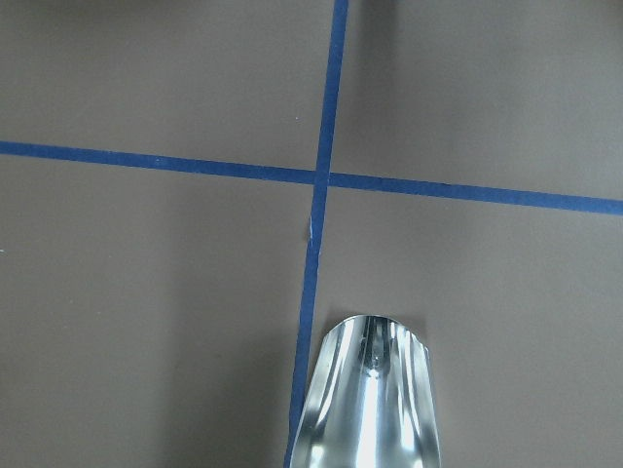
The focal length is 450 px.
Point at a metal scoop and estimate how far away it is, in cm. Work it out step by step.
Position in the image: (368, 411)
Opposite edges: (309, 391), (431, 391)
Size in pixels = 431 - 309 = 122 px
Physical size ≈ 8.4 cm
Depth = focal length · physical size / size in pixels = 450 · 8.4 / 122 = 31.0 cm
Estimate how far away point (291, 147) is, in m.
0.329
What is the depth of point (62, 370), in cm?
34.7
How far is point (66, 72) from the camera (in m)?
0.343
